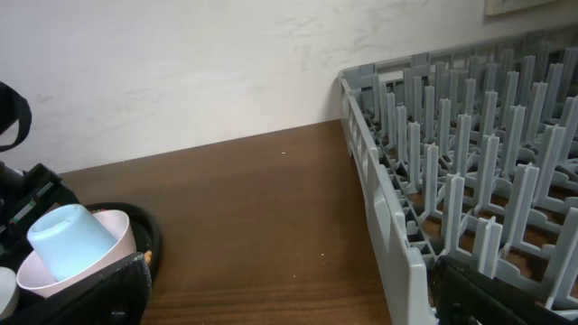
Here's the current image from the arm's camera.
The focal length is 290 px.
how far do I still have to push forward to be even with the bowl at (x=34, y=279)
Use cm. Digits only. 16.1
how far do I still have to push forward to be even with the cup at (x=70, y=239)
Use cm. Digits only. 17.5
How much should the hand move in the plane at right angles to the fingers to point right at the bowl at (x=34, y=279) in cm? Digits only. Use signs: + is right and up. -27.6, -17.8
What lateral correction lines the TCP up with the cup at (x=70, y=239) in cm? Digits only. Use signs: + is right. -23.3
